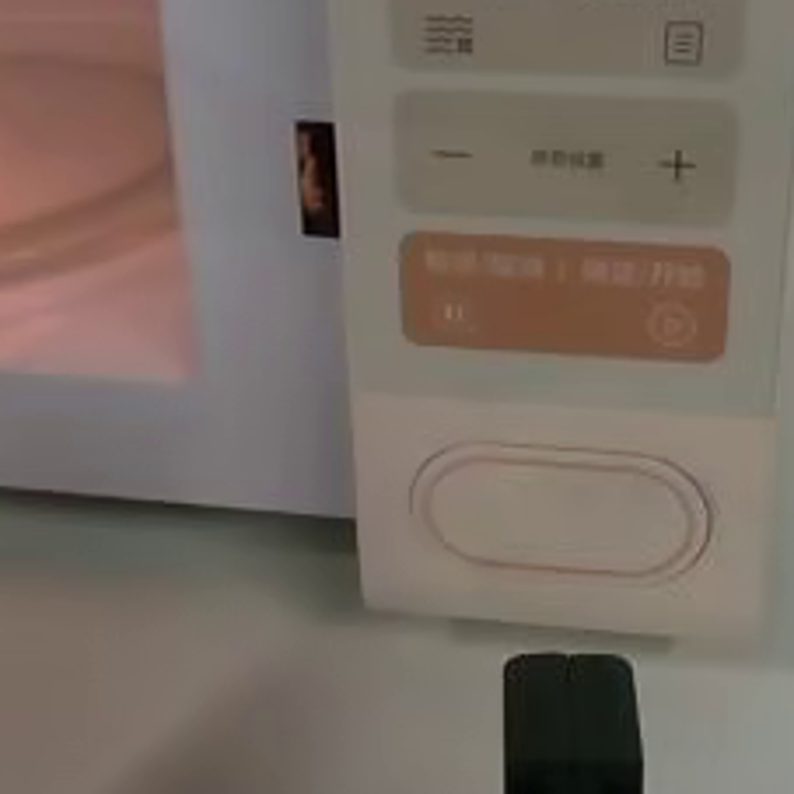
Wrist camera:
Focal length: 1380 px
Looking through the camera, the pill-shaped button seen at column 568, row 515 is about 26.5 centimeters away.
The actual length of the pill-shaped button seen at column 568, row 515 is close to 5.6 centimeters.
